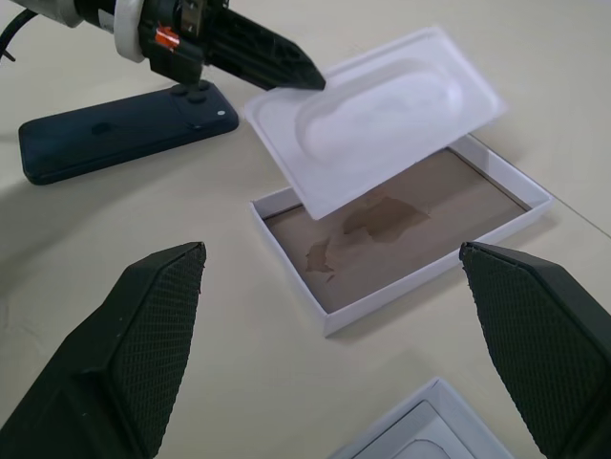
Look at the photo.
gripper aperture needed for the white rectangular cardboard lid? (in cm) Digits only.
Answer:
7.8
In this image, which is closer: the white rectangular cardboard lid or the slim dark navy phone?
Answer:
white rectangular cardboard lid
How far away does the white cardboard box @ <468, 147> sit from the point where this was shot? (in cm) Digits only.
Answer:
26.9
